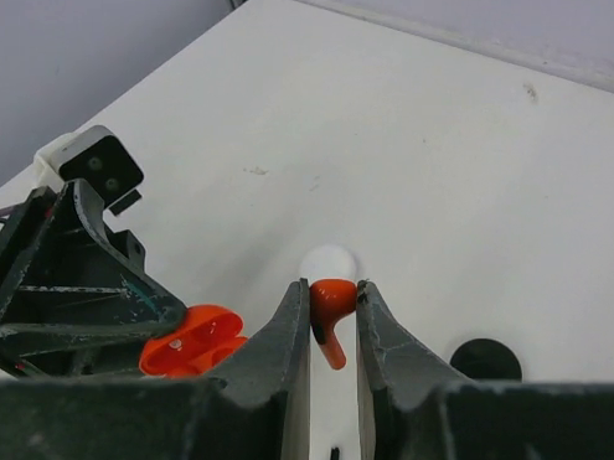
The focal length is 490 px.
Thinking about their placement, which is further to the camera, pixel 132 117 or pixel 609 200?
pixel 132 117

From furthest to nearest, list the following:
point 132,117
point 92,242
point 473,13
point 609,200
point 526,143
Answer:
point 132,117 → point 473,13 → point 526,143 → point 609,200 → point 92,242

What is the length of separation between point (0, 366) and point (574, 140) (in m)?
0.467

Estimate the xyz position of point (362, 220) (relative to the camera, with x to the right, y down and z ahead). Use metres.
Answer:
(0.051, -0.009, 0.441)

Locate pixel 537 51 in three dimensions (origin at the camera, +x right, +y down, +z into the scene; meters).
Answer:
(0.242, -0.188, 0.492)

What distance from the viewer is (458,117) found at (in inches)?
19.27

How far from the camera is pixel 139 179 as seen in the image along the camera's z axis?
0.330m

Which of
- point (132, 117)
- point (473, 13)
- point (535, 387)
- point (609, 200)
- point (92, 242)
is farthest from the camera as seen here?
point (132, 117)

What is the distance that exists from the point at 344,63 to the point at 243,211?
235 millimetres

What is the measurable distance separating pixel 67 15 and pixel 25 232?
1.533 ft

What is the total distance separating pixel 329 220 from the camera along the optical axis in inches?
17.72

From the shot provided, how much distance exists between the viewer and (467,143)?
18.33 inches

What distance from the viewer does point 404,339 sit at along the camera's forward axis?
0.314ft

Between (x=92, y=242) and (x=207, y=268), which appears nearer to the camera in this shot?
(x=92, y=242)

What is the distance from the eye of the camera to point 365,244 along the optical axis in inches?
16.69

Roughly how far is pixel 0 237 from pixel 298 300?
0.651 feet

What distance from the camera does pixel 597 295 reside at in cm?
34.7

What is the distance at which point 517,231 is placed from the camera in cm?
39.6

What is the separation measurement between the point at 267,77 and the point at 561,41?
1.092ft

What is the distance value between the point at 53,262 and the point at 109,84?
1.693 ft

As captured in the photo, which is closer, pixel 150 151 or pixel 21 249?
pixel 21 249

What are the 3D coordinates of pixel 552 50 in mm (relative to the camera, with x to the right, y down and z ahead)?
(252, -185, 479)

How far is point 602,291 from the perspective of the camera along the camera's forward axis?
348mm
